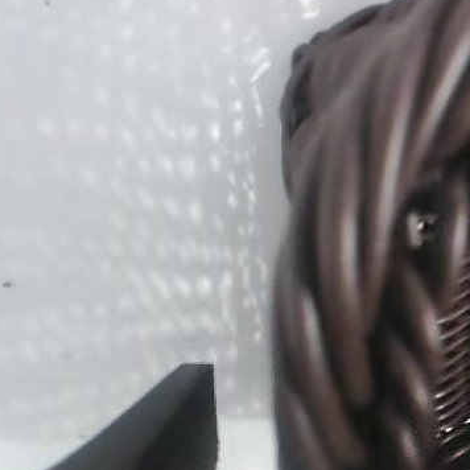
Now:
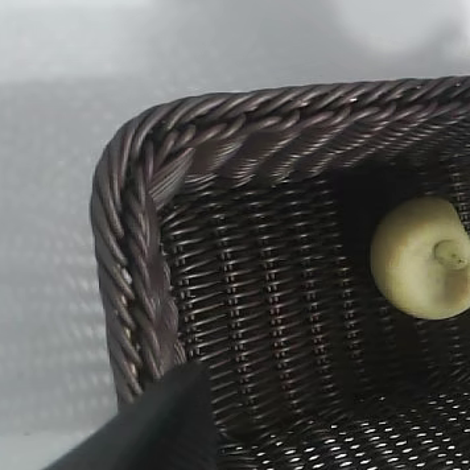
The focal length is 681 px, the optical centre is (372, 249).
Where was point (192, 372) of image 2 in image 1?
on the gripper
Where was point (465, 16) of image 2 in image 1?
out of view
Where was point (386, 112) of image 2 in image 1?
out of view
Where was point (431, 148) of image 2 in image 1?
out of view
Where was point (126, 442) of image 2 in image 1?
on the gripper
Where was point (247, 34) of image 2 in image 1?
out of view
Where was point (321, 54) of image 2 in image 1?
out of view
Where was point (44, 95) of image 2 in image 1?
out of view
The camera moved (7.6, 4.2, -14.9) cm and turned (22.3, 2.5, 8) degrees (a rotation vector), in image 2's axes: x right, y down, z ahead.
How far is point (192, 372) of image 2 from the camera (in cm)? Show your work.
Match in image 1: it moves with the camera, so can't triangulate
Depth ≈ 10.8 cm
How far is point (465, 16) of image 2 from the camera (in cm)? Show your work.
Match in image 1: out of view, so can't triangulate
Depth ≈ 38.7 cm
